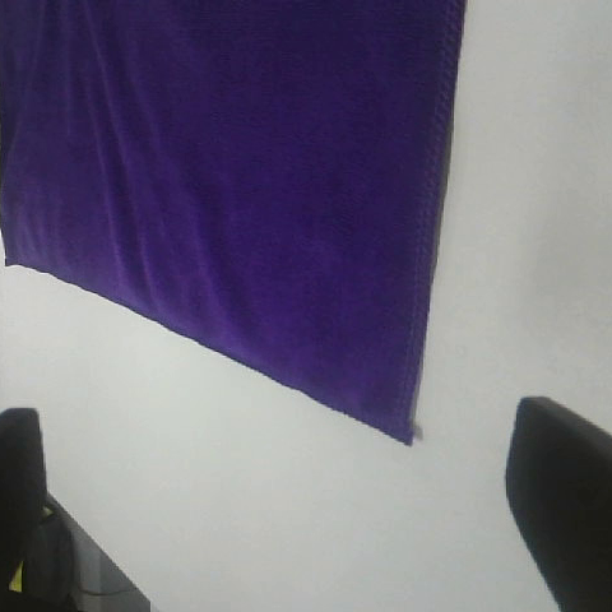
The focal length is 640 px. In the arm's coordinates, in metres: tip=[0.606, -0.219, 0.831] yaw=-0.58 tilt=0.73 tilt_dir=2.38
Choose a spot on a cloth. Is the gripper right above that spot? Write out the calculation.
Cloth: at (384, 395)
Where the gripper would land: (477, 333)
Offset right in the picture: about -0.031 m
Offset up in the picture: about -0.030 m
Picture right, in the arm's axes = (cos(yaw), sin(yaw)) = (cos(-0.58), sin(-0.58)) = (0.836, -0.548)
Picture up, in the arm's axes = (-sin(yaw), cos(yaw)) = (0.548, 0.836)
Move = offset right * picture right + offset up * picture up = -0.031 * (0.836, -0.548) + (-0.030) * (0.548, 0.836) = (-0.042, -0.008) m
Goal = tip + move = (0.606, -0.219) + (-0.042, -0.008) = (0.564, -0.227) m
Distance to move = sqrt((-0.042)^2 + (-0.008)^2) = 0.043 m
Lined up (within 0.02 m)? 0.043 >= 0.02, so no
